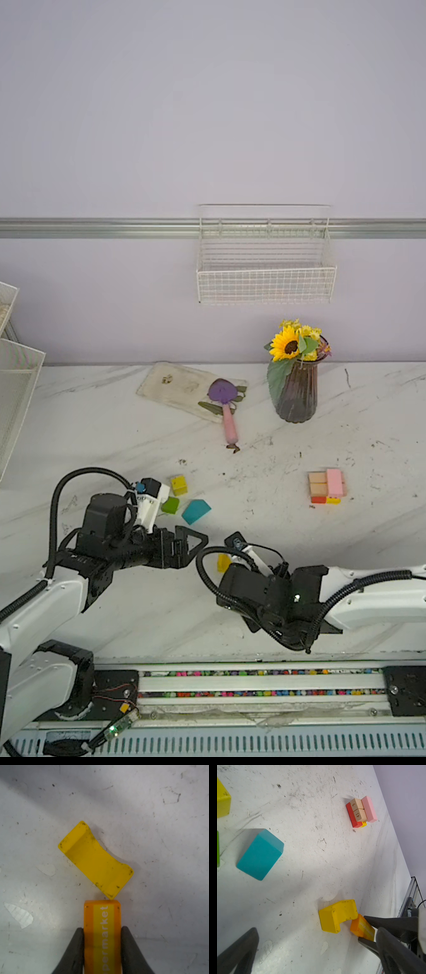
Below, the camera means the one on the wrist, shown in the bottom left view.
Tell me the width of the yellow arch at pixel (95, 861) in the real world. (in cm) 2.8 cm
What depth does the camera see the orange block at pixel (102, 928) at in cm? 8.6 cm
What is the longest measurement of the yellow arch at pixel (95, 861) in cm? 5.8 cm
